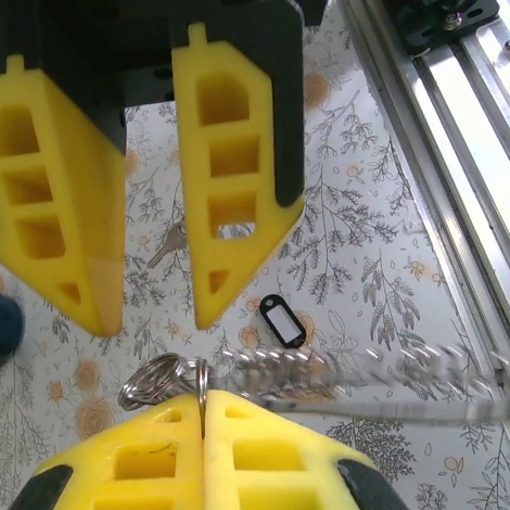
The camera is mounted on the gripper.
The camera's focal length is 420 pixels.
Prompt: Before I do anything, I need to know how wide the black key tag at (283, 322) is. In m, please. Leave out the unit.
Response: 0.021

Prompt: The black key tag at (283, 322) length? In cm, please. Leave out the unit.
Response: 4.8

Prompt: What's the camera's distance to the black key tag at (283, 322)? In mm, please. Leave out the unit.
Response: 335

